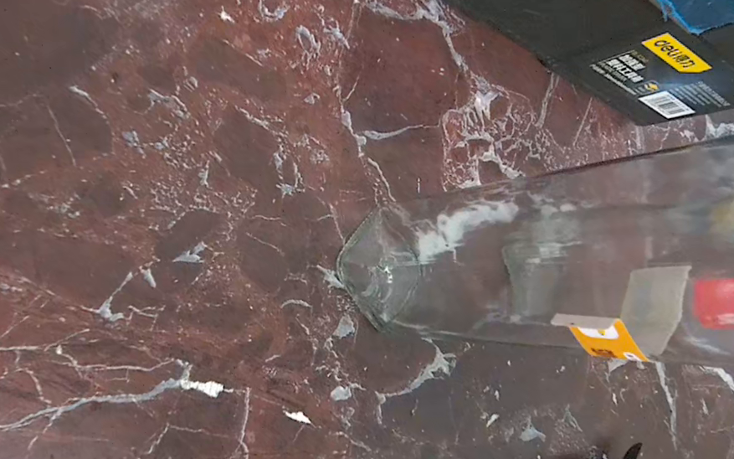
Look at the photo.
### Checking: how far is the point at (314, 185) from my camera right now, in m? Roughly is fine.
~0.30 metres

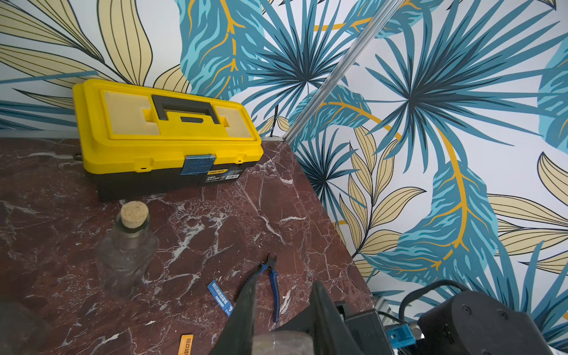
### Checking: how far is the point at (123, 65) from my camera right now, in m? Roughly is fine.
~0.42 metres

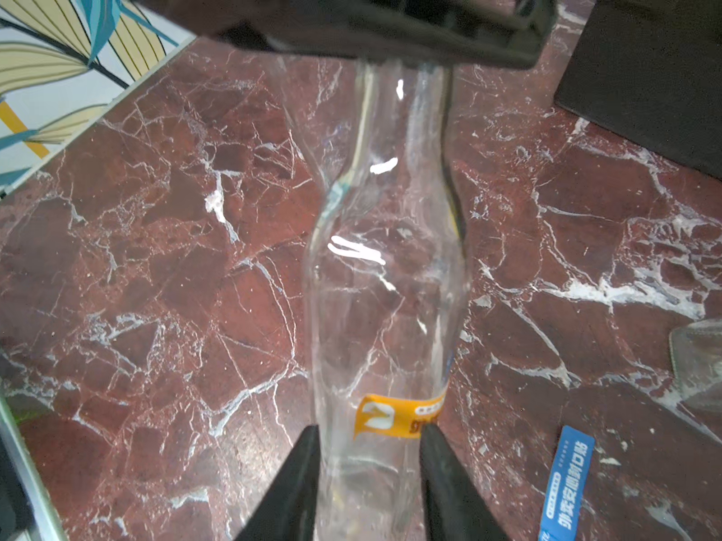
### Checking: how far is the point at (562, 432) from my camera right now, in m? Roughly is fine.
~0.21 metres

